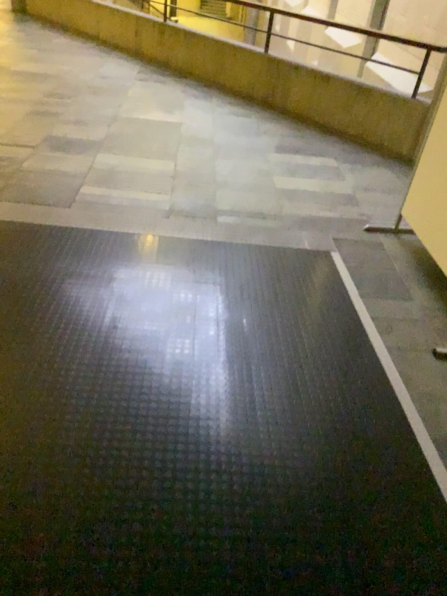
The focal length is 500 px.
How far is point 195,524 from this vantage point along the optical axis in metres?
1.38

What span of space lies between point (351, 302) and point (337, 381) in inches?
25.3

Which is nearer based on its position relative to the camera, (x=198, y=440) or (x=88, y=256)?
(x=198, y=440)

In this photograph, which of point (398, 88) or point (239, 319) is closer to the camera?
point (239, 319)

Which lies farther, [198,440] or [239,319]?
[239,319]

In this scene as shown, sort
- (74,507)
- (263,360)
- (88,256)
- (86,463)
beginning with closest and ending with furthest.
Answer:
(74,507) → (86,463) → (263,360) → (88,256)

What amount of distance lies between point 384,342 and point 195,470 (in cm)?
119

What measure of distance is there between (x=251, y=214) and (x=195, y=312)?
1.25 metres

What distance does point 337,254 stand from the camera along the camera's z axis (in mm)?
2984

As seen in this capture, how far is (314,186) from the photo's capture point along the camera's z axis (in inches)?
152

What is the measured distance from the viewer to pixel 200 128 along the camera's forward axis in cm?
470

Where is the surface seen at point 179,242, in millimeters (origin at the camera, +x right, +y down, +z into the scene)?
(-250, -285, 2871)

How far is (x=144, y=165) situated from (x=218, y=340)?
2.13 metres

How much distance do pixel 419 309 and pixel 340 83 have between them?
3.04 m

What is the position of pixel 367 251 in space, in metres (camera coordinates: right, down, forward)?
(0.90, -0.25, 3.08)

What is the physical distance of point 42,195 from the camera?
3172mm

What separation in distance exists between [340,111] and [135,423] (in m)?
4.15

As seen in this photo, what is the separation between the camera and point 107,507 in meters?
1.39

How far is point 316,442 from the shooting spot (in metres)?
1.70

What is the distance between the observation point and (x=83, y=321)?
2115 millimetres

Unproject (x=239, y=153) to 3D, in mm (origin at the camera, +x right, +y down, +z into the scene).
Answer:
(146, -1172, 4230)

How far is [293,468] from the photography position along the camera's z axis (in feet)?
5.23

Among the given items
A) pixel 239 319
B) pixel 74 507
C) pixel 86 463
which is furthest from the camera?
pixel 239 319
